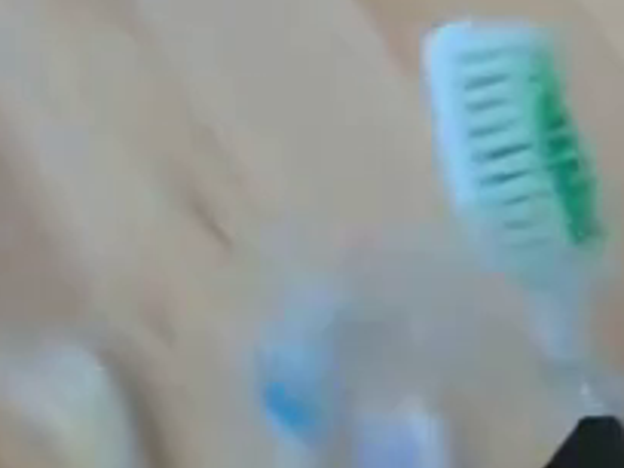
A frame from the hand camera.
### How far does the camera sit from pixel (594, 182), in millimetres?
Looks like 175 mm.

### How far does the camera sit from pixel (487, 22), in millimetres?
Looks like 188 mm.

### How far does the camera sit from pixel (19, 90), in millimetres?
Looks like 258 mm.

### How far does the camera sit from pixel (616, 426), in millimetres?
Looks like 97 mm.

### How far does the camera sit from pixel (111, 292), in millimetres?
Looks like 241 mm.

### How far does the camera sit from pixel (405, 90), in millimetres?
Looks like 198 mm.

